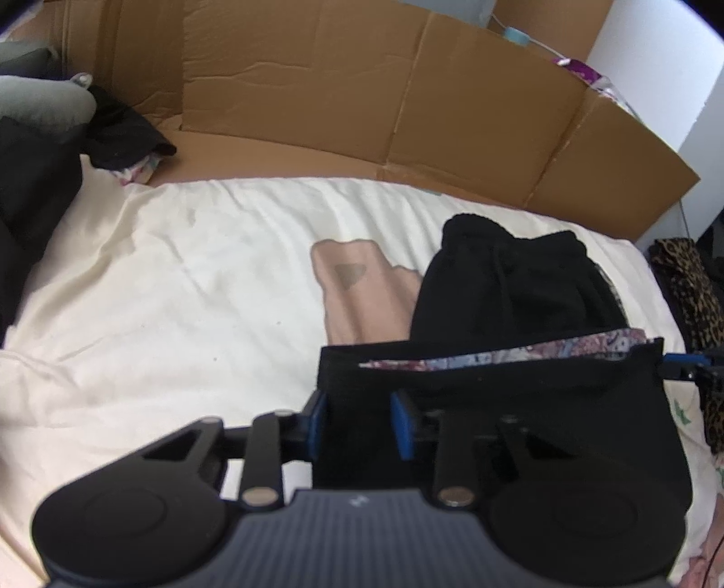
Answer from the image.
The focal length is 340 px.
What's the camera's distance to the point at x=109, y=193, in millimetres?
228
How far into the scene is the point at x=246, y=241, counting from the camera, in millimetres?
252
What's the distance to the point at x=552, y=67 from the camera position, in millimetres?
258
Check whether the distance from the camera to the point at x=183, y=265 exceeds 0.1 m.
Yes.
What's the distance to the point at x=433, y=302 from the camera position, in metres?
0.238
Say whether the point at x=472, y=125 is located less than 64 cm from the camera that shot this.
Yes.
